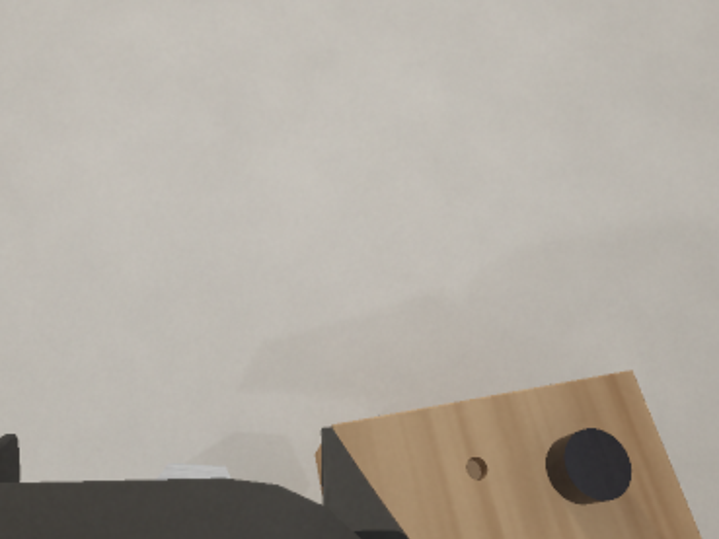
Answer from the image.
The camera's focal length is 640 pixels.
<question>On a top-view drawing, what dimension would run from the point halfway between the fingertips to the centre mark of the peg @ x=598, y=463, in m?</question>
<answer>0.09</answer>
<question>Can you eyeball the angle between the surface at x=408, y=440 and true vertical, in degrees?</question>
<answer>90</answer>
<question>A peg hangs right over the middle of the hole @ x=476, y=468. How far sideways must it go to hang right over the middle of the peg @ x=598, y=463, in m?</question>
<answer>0.02</answer>
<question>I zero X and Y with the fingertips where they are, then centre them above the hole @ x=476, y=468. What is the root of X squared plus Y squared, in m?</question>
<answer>0.07</answer>
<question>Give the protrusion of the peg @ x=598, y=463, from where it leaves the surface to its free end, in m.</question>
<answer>0.01</answer>
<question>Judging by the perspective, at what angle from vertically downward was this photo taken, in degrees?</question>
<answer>26</answer>
